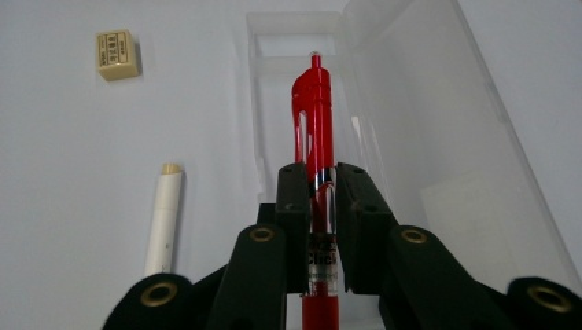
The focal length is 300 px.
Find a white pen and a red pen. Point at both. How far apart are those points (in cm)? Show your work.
White pen: at (161, 248), depth: about 16.1 cm
Red pen: at (312, 85), depth: about 10.2 cm
Difference across the image: about 10.6 cm
Depth difference = 16.1 - 10.2 = 5.9 cm
Straight-line distance = sqrt(difference across the image^2 + depth difference^2) = sqrt(10.6^2 + 5.9^2) = 12.1 cm
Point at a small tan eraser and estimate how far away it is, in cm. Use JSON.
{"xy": [115, 50], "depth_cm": 20.4}
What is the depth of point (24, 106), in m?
0.197
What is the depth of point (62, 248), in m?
0.167
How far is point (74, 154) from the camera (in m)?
0.187
